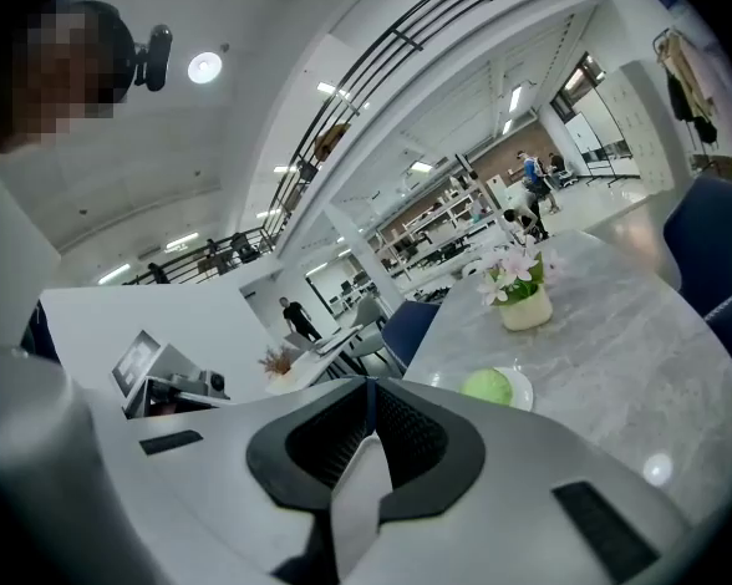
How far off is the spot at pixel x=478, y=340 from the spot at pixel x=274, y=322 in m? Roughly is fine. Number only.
4.7
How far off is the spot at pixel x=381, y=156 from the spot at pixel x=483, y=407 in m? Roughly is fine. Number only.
3.4
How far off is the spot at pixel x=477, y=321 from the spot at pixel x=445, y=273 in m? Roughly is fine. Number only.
2.4
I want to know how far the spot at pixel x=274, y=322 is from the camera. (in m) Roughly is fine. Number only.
4.4
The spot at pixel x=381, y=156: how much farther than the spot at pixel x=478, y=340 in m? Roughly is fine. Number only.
2.2
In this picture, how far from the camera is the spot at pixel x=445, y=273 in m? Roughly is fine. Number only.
2.8
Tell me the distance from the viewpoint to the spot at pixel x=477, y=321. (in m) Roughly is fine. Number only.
0.5
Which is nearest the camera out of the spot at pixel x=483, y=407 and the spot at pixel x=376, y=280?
spot at pixel x=483, y=407
